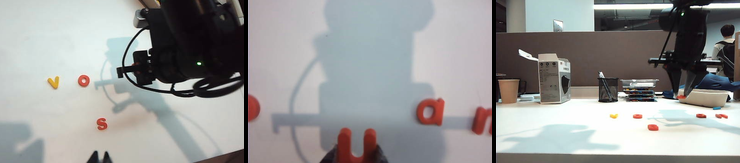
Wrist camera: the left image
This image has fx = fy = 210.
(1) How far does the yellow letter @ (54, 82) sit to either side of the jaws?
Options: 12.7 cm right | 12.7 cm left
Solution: 12.7 cm left
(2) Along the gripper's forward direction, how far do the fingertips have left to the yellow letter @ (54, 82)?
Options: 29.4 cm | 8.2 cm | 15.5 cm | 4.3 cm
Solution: 29.4 cm
